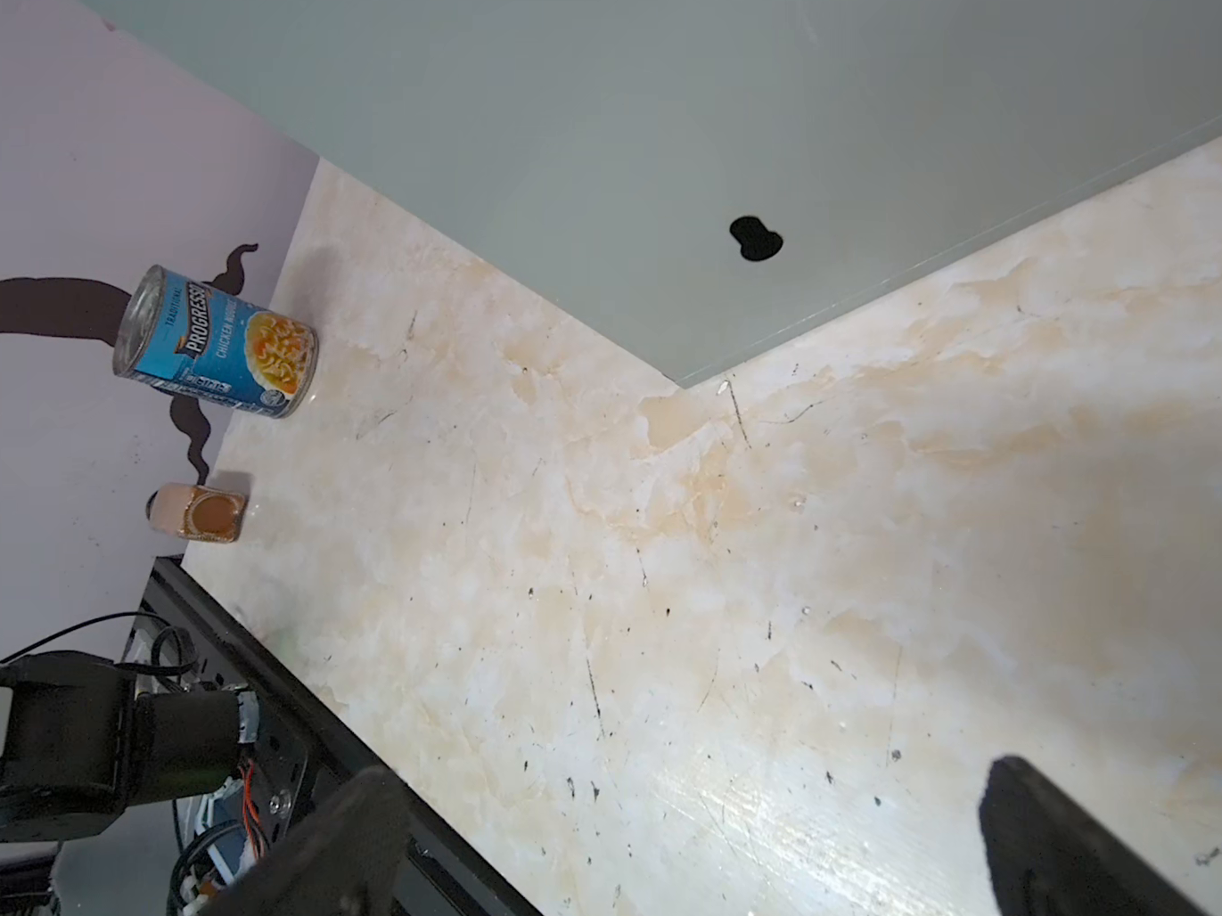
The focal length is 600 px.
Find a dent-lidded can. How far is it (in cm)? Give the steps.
Pixel: (207, 347)
Opposite edges: (200, 397), (233, 297)
Span in pixels = √((233 − 200)² + (397 − 297)²) = 105 px
Real span ≈ 7.9 cm
Depth = focal length × real span / span in pixels = 600 × 7.9 / 105 = 45.1 cm
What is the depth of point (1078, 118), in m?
0.18
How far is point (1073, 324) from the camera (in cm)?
20.3
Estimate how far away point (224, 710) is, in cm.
40.3
